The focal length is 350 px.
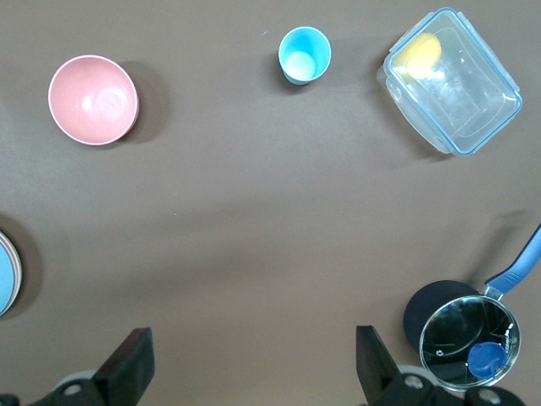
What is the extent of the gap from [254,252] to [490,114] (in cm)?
45.2

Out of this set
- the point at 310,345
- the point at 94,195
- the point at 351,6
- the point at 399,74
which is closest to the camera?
the point at 399,74

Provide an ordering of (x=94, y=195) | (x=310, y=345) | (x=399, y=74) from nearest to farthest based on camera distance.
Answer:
(x=399, y=74), (x=94, y=195), (x=310, y=345)

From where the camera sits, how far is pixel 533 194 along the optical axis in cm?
60.8

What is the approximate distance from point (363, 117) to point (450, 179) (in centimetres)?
19.2

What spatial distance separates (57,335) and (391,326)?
0.62m

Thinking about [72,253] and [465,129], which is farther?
[72,253]

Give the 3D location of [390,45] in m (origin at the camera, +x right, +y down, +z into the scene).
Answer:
(0.201, -0.265, 0.572)

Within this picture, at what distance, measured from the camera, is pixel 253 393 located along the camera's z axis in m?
0.66

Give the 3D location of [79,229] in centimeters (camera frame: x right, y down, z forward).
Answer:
(-33.9, 4.8, 61.7)

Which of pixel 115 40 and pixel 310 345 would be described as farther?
pixel 310 345

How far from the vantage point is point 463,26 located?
0.51m

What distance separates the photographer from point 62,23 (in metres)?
0.57

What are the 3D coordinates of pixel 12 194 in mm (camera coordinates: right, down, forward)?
(-449, -14, 608)

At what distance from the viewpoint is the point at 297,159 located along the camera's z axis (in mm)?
600

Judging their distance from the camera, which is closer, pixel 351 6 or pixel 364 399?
pixel 351 6

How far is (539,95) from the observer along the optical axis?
58.2 centimetres

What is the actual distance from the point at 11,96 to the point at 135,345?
25.06 inches

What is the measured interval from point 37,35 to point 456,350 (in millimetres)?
915

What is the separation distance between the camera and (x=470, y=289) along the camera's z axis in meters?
0.60

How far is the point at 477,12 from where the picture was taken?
56.4 cm

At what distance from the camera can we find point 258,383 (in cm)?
65.9

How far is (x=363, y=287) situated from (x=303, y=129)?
308 millimetres
